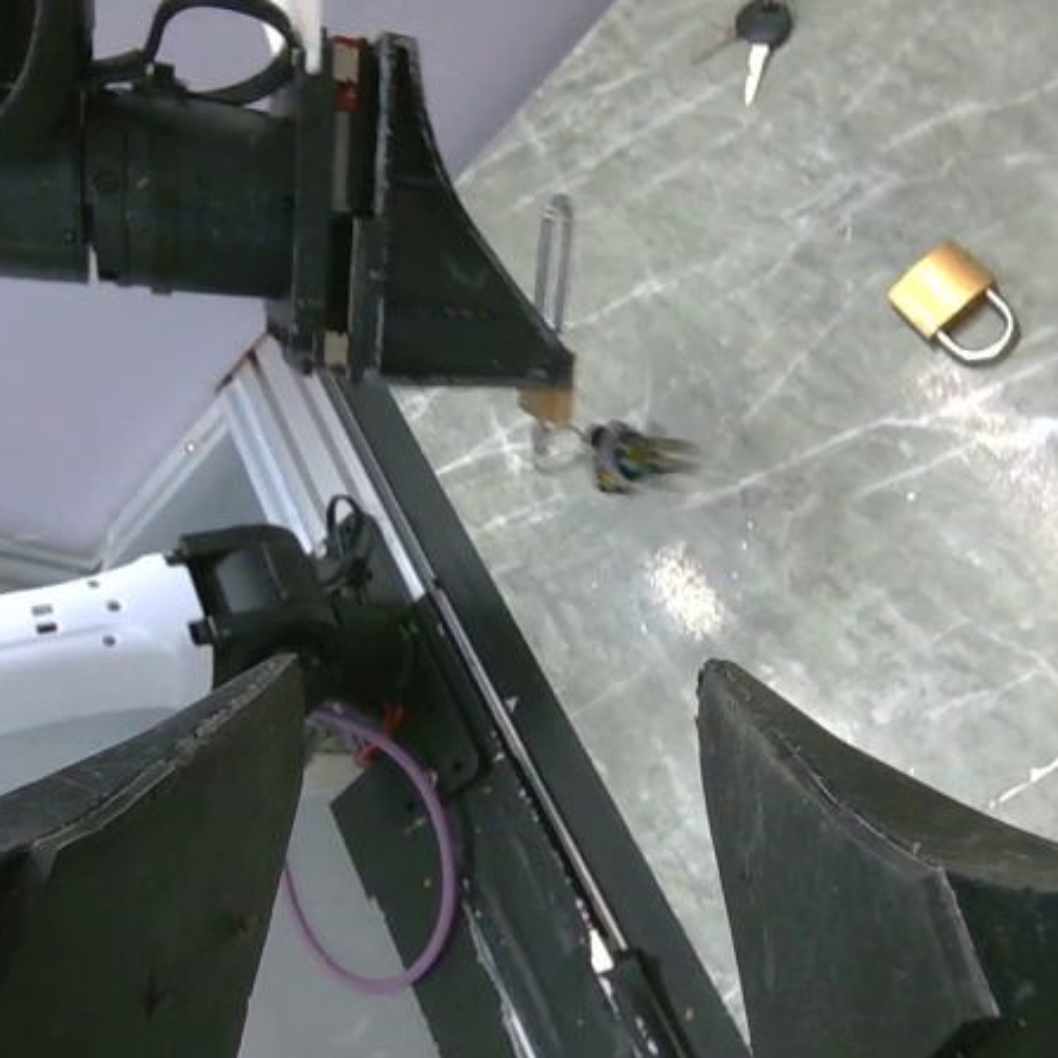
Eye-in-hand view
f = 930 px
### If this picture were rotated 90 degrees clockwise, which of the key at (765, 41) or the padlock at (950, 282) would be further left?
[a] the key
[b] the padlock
b

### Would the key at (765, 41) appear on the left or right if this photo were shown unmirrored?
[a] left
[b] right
b

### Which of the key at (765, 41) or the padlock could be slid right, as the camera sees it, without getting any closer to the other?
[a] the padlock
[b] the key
a

